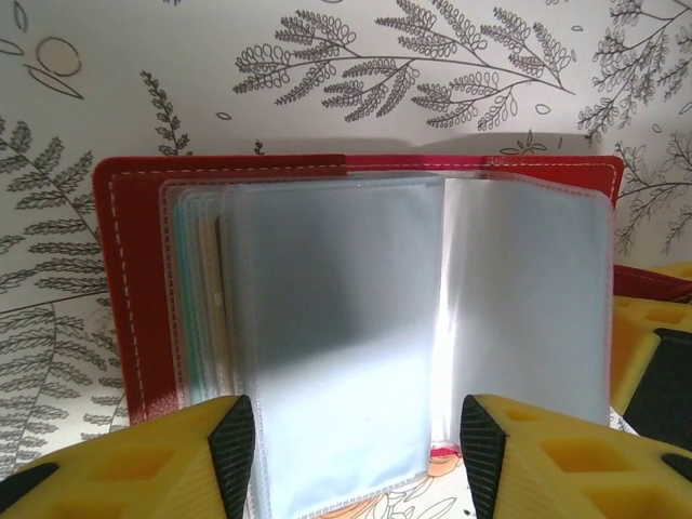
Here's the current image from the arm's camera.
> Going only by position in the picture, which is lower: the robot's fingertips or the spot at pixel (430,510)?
the spot at pixel (430,510)
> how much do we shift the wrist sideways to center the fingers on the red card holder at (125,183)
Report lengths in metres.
0.05 left
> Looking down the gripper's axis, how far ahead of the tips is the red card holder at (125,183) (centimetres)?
2
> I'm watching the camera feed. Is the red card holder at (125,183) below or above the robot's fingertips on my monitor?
above
